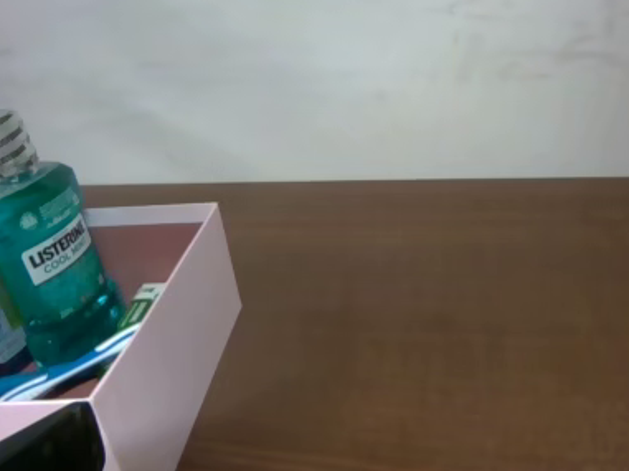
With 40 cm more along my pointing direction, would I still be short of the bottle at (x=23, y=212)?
No

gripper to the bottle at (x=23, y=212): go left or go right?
left

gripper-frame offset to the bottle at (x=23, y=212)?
20.8 cm left / 5.3 cm down / 23.1 cm forward

